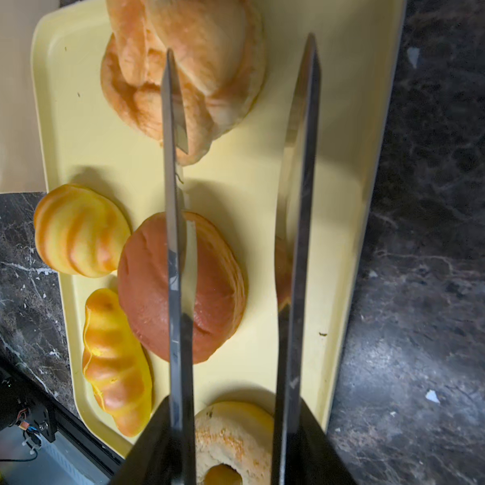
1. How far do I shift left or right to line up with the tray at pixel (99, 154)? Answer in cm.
11.1 centimetres left.
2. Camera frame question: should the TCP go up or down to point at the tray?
Up.
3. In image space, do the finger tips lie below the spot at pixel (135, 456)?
No.
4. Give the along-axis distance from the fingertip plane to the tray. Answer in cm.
17.4 centimetres.
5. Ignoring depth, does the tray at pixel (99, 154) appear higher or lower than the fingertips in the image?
Higher.
